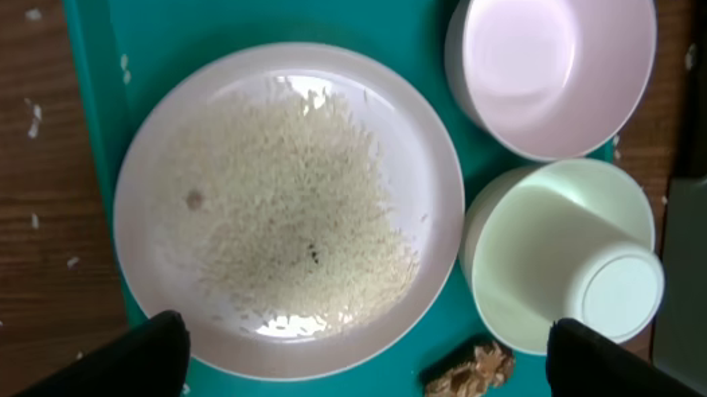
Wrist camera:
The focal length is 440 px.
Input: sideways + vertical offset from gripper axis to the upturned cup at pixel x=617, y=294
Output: right: 0.123m / down: 0.072m
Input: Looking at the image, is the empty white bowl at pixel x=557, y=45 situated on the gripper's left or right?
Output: right
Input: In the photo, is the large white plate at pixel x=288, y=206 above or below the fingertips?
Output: above
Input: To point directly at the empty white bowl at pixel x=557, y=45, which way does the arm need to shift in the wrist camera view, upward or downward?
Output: up
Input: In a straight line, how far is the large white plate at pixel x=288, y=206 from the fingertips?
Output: 0.162m
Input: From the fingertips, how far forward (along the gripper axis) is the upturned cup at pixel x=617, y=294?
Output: 0.097m
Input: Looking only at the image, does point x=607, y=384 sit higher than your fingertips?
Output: no
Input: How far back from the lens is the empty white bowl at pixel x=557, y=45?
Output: 0.268m
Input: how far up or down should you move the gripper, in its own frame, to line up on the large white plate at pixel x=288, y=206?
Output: down: 0.051m
